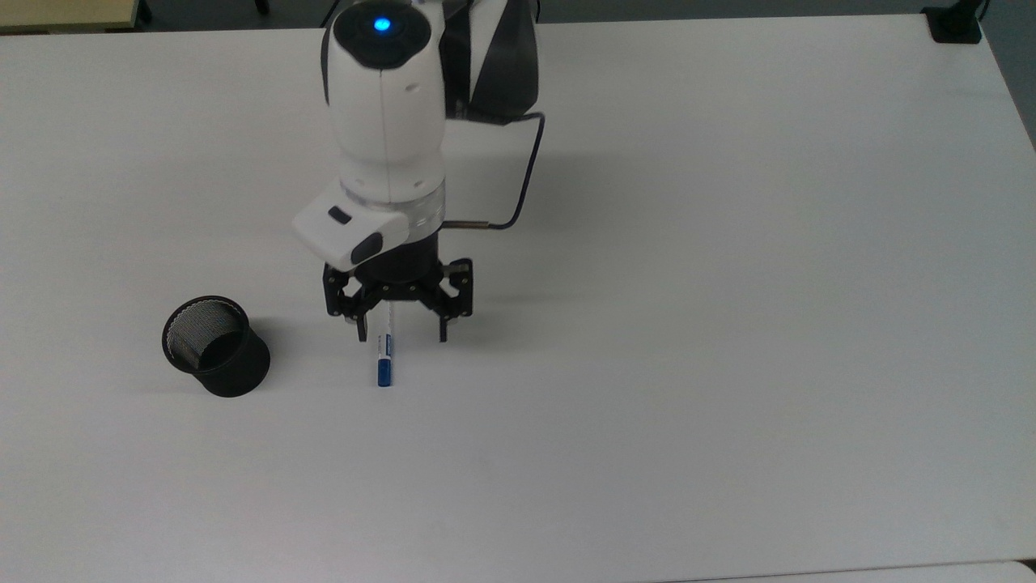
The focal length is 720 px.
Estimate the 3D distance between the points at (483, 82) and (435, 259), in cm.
16.7
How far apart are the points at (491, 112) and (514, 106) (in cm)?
2.0
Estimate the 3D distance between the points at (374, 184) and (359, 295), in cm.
19.2
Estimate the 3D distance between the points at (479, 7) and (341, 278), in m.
0.276
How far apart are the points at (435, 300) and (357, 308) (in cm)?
7.7
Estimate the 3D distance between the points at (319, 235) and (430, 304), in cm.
16.1
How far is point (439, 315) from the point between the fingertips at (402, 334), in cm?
6.2
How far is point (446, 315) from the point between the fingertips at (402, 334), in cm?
6.6
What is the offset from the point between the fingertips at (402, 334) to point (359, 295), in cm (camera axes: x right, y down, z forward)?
-3.7, -4.1, -4.0
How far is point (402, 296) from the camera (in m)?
0.702
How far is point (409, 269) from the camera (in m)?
0.638
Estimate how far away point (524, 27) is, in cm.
58.1
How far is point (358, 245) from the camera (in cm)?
56.7
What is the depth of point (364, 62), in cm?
48.9
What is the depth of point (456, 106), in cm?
60.7
